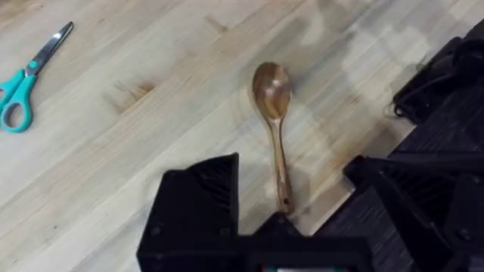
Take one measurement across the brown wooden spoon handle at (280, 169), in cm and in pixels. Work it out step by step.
Real size ≈ 15.2 cm
Opposite edges: (273, 122), (287, 213)
Apparent size = √((287 - 273)² + (213 - 122)²) = 92 px
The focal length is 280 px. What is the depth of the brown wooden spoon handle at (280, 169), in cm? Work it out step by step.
Depth = focal length × real size / apparent size = 280 × 15.2 / 92 = 46.3 cm
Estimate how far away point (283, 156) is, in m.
0.47
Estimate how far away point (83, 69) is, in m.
0.45
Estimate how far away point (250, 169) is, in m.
0.46
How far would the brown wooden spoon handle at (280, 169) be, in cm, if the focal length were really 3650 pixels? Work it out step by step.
Depth = focal length × real size / apparent size = 3650 × 15.2 / 92 = 603.0 cm
